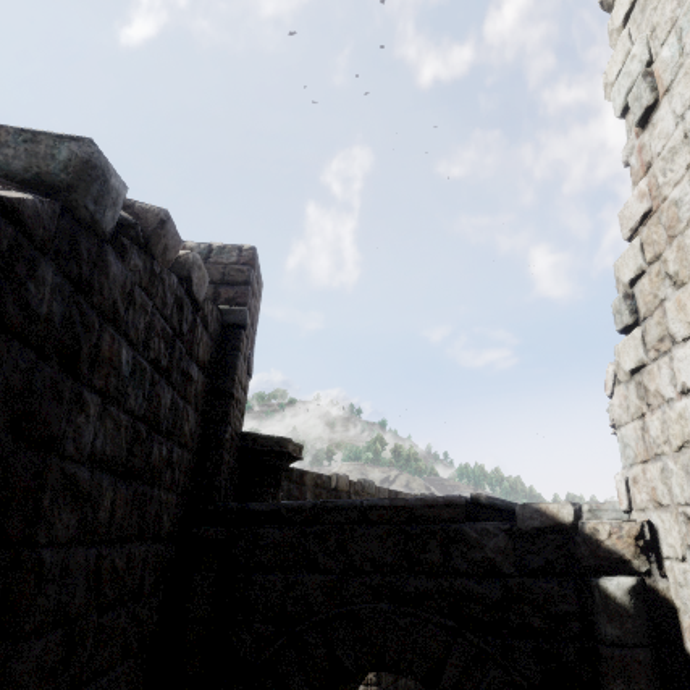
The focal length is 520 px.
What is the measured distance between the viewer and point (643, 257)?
4.57m

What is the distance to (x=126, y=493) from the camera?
450 cm

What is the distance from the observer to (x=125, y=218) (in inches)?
162

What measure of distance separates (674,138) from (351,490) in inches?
449

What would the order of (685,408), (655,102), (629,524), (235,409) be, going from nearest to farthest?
(685,408), (655,102), (629,524), (235,409)

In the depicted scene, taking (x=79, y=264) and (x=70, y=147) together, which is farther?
(x=79, y=264)

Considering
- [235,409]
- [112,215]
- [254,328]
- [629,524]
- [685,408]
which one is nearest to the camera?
[112,215]

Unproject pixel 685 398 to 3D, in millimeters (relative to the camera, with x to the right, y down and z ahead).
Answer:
(2787, 432, 3950)

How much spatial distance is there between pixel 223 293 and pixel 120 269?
3657mm

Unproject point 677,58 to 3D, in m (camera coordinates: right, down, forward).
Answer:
(2.77, -2.38, 3.90)

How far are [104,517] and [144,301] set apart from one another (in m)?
1.68

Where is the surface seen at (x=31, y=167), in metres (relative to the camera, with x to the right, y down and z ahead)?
(-1.75, -1.02, 3.10)

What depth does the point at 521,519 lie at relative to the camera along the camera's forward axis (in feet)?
16.4

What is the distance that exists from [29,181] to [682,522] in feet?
17.2

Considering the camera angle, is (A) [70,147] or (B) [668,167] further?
(B) [668,167]

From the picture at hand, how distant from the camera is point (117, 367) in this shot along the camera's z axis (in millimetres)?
4063

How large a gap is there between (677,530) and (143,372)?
4.70 metres

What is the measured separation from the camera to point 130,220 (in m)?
4.14

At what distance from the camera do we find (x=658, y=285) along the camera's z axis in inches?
171

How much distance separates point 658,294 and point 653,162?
1218 millimetres

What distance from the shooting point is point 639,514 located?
16.0 ft

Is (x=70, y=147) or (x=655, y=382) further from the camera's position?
(x=655, y=382)

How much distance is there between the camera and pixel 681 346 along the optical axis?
13.1 feet
